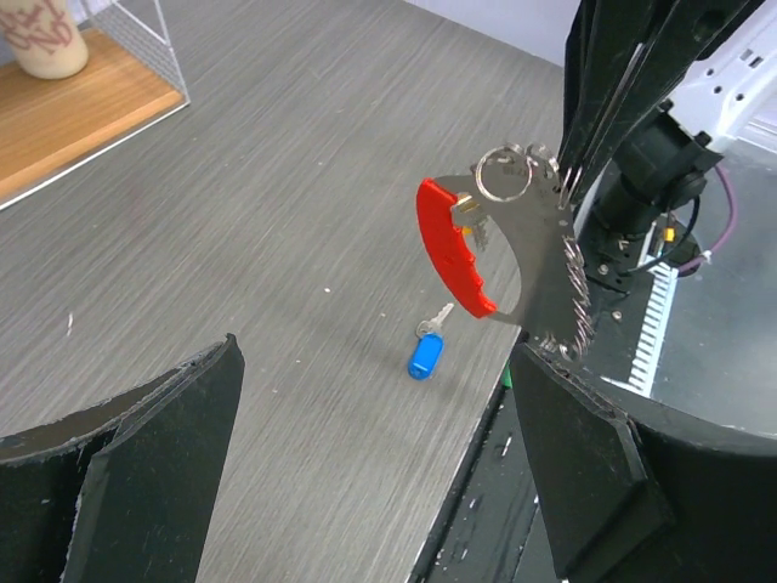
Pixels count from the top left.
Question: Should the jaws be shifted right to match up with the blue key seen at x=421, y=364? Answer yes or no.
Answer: Yes

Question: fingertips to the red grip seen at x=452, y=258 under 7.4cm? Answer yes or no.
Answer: No

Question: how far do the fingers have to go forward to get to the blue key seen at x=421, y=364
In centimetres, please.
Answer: About 15.2cm

